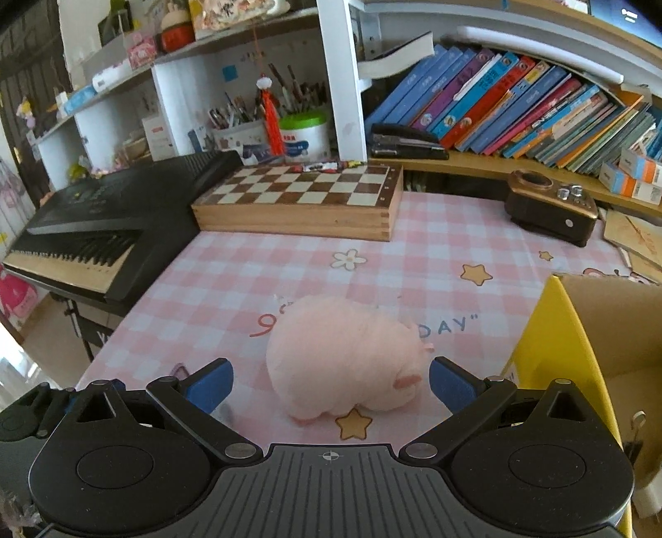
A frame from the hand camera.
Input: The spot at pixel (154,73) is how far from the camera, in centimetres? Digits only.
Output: 45.6
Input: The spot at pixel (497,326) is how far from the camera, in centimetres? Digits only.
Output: 24.8
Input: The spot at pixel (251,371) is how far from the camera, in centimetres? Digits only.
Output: 24.7
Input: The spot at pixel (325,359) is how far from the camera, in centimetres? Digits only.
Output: 17.8
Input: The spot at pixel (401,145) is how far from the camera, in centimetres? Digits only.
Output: 44.9
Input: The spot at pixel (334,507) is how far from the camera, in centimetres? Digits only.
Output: 4.2
